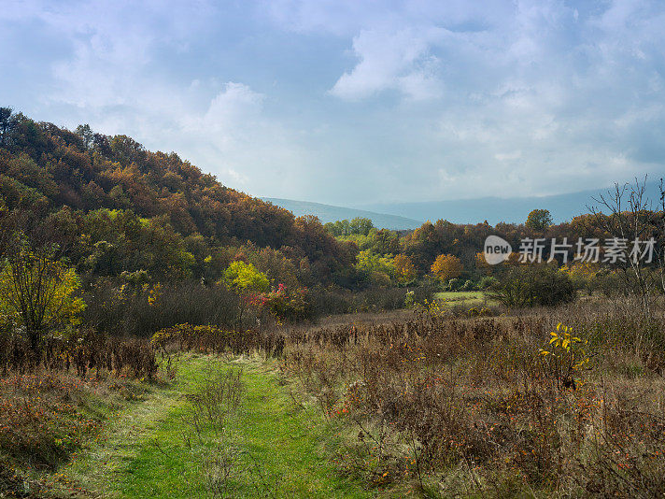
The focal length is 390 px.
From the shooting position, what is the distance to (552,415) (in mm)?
4314

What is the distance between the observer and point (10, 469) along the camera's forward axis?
13.8ft

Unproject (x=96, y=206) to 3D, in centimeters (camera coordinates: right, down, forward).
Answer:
(-3398, -610, 5419)

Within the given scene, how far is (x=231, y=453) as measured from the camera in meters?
5.30

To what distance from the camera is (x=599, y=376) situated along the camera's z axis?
639 cm

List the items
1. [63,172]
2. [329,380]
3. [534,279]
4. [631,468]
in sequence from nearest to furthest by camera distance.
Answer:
[631,468] < [329,380] < [534,279] < [63,172]

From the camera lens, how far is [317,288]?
52.3 metres

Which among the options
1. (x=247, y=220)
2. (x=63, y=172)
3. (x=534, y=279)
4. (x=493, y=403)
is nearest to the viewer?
(x=493, y=403)

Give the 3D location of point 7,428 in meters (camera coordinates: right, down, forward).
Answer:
(-4.12, 2.26, 4.72)

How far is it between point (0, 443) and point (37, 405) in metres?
1.29

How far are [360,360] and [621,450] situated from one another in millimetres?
6062

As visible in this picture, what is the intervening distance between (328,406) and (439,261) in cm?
6779

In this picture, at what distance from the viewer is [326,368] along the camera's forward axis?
898 centimetres

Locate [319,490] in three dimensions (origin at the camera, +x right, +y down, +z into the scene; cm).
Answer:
(-15, 268, 429)

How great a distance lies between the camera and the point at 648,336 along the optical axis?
8018mm

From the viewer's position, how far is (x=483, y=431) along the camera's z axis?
4.28 meters

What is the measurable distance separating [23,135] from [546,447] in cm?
8084

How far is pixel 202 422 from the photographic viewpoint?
667 cm

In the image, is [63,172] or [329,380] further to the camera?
[63,172]

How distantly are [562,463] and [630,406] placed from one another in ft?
5.85

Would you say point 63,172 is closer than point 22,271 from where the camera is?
No

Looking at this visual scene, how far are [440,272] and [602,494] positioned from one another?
2722 inches

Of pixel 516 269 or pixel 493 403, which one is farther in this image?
pixel 516 269
